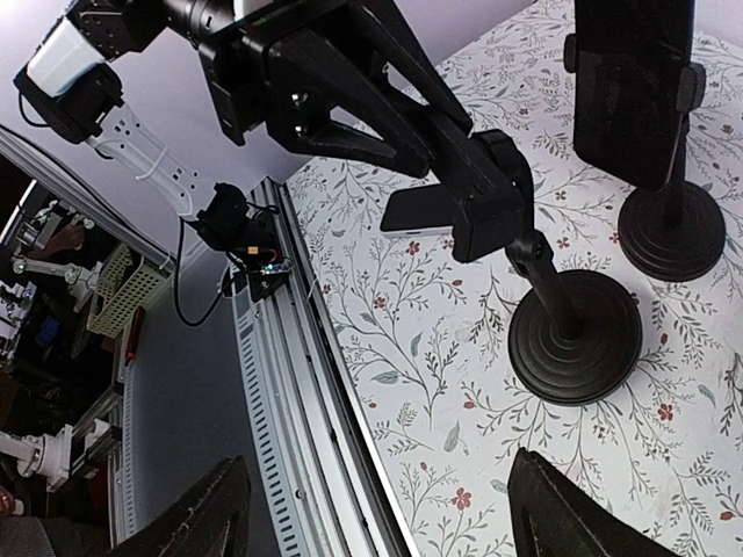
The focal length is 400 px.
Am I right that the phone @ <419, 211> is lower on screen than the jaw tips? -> no
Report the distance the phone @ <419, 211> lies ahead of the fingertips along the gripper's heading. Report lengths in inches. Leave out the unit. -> 16.1
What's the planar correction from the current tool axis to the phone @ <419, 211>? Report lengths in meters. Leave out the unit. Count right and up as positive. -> 0.058, -0.045
